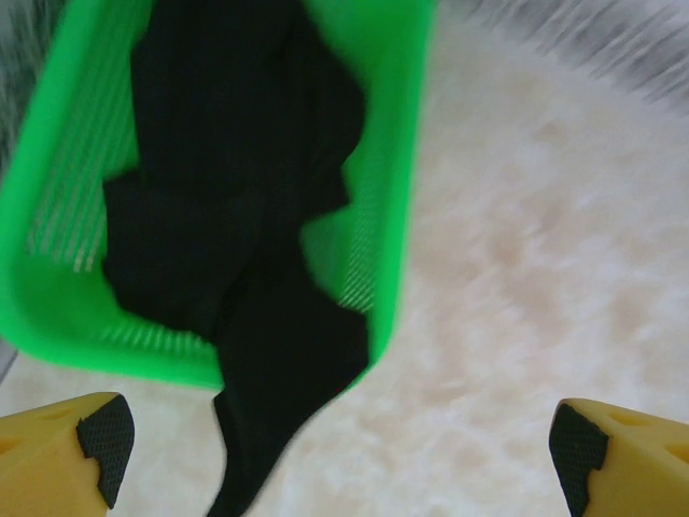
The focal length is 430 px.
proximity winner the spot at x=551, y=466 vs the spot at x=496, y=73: spot at x=551, y=466
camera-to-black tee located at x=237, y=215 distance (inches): 12.5
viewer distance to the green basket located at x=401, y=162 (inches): 11.9
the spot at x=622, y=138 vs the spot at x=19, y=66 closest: spot at x=19, y=66
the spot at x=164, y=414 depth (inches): 13.4
